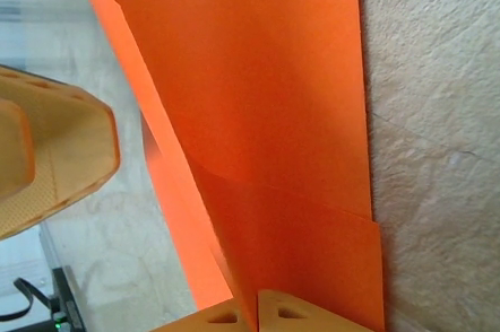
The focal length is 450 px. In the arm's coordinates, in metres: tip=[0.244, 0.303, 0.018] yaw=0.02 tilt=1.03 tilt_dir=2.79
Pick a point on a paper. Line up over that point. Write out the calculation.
Paper: pixel (260, 88)
Spot straight below the gripper: (295, 302)
Error right in the image ~ 0.003 m
Error up in the image ~ 0.047 m
Image right, in the arm's axes = (cos(yaw), sin(yaw)) = (cos(0.02), sin(0.02)) = (1.000, 0.020)
Image up, in the arm's axes = (-sin(yaw), cos(yaw)) = (-0.020, 1.000)
Move = error right * image right + error up * image up = 0.003 * (1.000, 0.020) + 0.047 * (-0.020, 1.000) = (0.002, 0.047) m
New position = tip + move = (0.244, 0.303) + (0.002, 0.047) = (0.246, 0.350) m
Length of the move = sqrt(0.002**2 + 0.047**2) = 0.047 m
Lined up before moving (within 0.02 m)? 0.047 >= 0.02, so no
